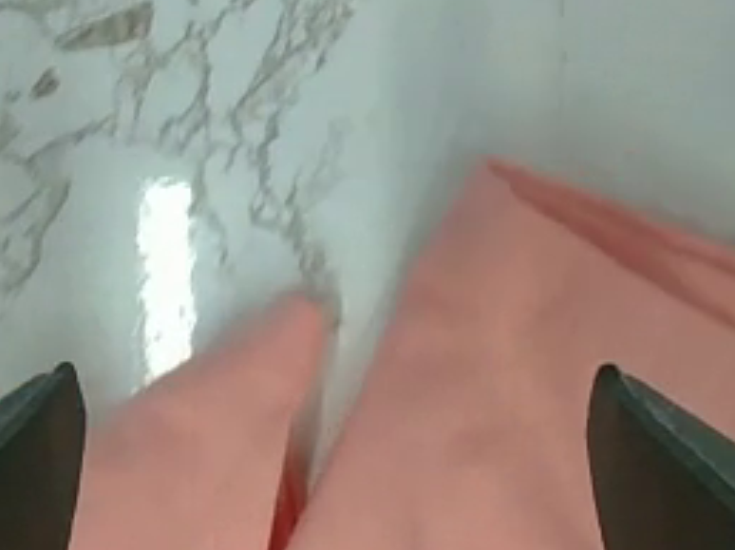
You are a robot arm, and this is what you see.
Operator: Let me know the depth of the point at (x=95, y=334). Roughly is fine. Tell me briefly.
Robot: Looks like 29 cm.
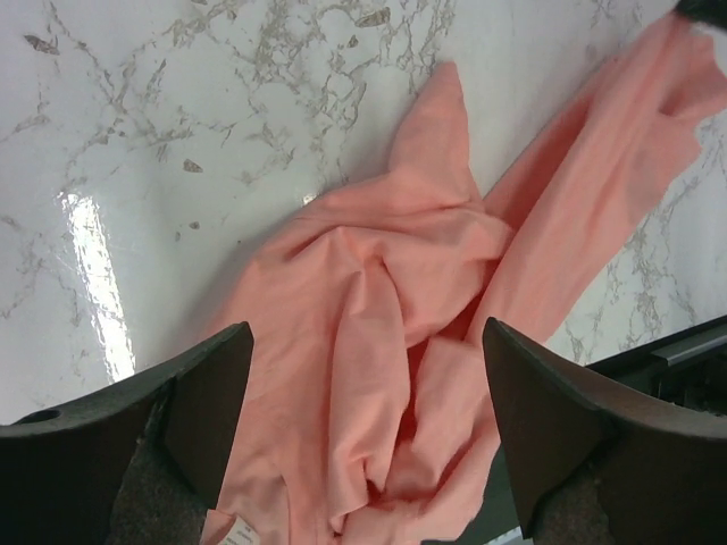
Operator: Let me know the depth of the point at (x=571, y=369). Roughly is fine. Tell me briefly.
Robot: Looks like 10 cm.
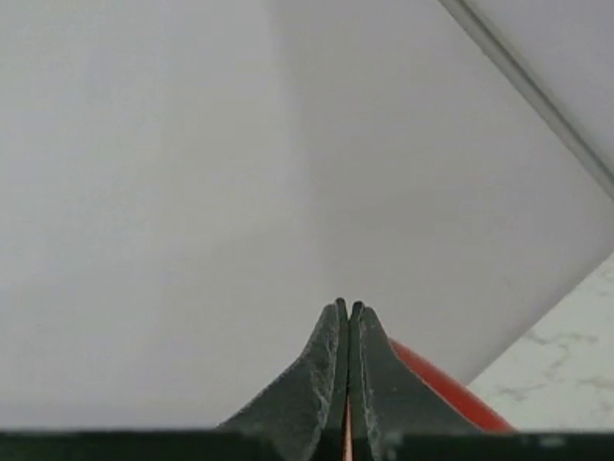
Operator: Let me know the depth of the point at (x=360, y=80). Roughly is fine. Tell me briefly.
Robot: Looks like 84 cm.
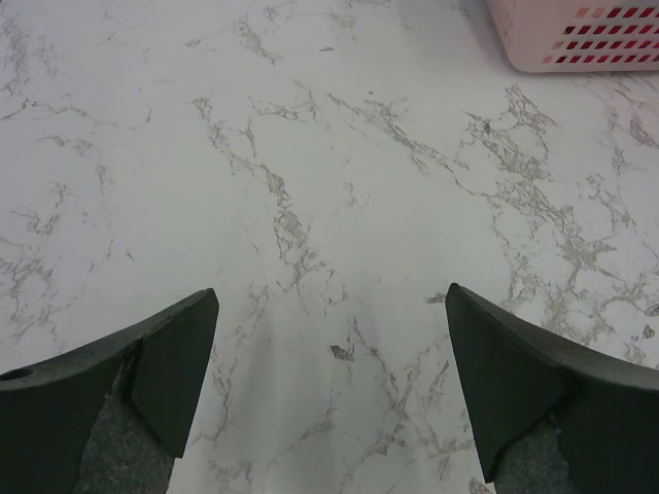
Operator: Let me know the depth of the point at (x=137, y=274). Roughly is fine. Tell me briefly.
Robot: Looks like 23 cm.
